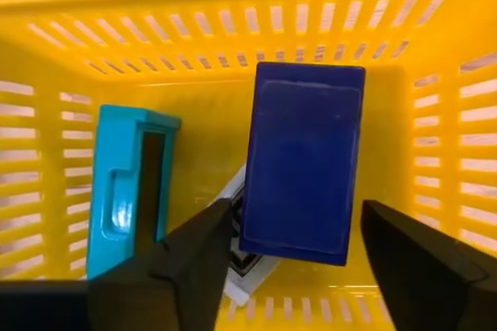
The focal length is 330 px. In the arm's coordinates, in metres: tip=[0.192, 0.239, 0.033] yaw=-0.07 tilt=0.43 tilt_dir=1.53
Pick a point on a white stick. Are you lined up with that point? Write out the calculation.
White stick: pixel (243, 265)
Going straight down, the gripper lands at: (296, 219)
Gap right in the image ≈ -0.019 m
Gap up in the image ≈ -0.017 m
Image right, in the arm's axes = (cos(yaw), sin(yaw)) = (cos(-0.07), sin(-0.07)) = (0.998, -0.070)
Image up, in the arm's axes = (-sin(yaw), cos(yaw)) = (0.070, 0.998)
Move = gap right × image right + gap up × image up = -0.019 × (0.998, -0.070) + (-0.017) × (0.070, 0.998) = (-0.020, -0.016) m
New position = tip + move = (0.192, 0.239) + (-0.020, -0.016) = (0.172, 0.223) m
Length of the move = √((-0.020)² + (-0.016)²) = 0.026 m
Lined up (within 0.02 m)? 0.026 ≥ 0.02, so no
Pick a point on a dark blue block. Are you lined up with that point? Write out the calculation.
Dark blue block: pixel (301, 159)
Going straight down, the gripper lands at: (296, 219)
Gap right in the image ≈ 0.000 m
Gap up in the image ≈ 0.019 m
Image right, in the arm's axes = (cos(yaw), sin(yaw)) = (cos(-0.07), sin(-0.07)) = (0.998, -0.070)
Image up, in the arm's axes = (-sin(yaw), cos(yaw)) = (0.070, 0.998)
Move = gap right × image right + gap up × image up = 0.000 × (0.998, -0.070) + 0.019 × (0.070, 0.998) = (0.001, 0.019) m
New position = tip + move = (0.192, 0.239) + (0.001, 0.019) = (0.193, 0.258) m
Length of the move = √(0.001² + 0.019²) = 0.019 m
Lined up (within 0.02 m)? 0.019 < 0.02, so yes
